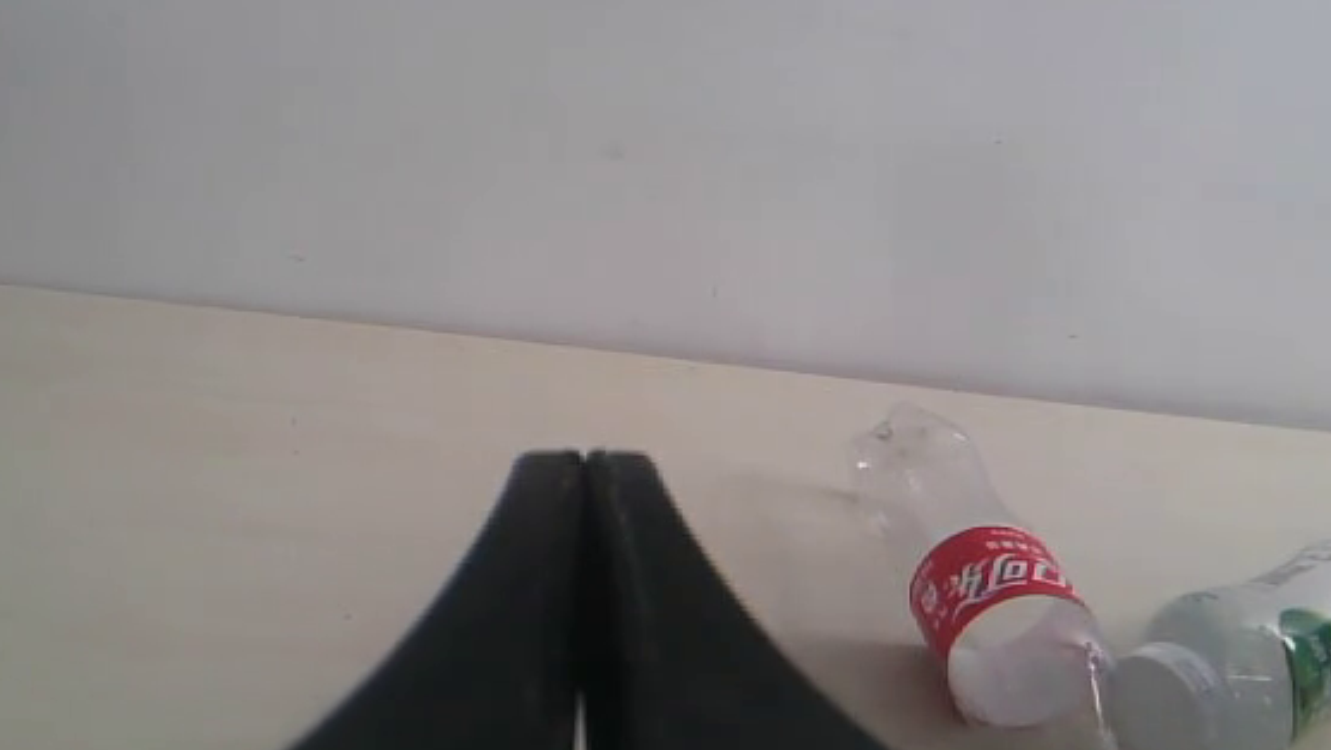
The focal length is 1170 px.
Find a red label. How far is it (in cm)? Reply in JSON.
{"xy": [987, 566], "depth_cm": 46.3}
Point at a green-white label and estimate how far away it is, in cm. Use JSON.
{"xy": [1317, 643], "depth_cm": 44.9}
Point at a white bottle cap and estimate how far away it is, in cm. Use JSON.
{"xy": [1164, 686], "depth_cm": 43.7}
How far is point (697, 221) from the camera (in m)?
0.70
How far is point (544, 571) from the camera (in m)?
0.09
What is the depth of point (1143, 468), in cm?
69.4
